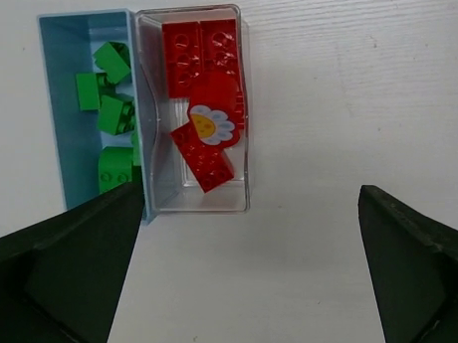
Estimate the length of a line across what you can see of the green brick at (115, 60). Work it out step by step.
Physical span ~ 3.5 cm
Edge pixels: (103, 44), (128, 76)
Span in the image = sqrt((128 - 103)**2 + (76 - 44)**2) = 41 px
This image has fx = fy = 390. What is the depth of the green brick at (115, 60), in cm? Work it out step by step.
Depth = focal length * physical span / span in the image = 390 * 3.5 / 41 = 33.3 cm
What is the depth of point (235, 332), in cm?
40.6
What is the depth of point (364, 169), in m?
0.360
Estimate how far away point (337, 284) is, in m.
0.384
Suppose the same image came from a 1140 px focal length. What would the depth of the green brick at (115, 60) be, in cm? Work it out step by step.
Depth = focal length * physical span / span in the image = 1140 * 3.5 / 41 = 97.3 cm
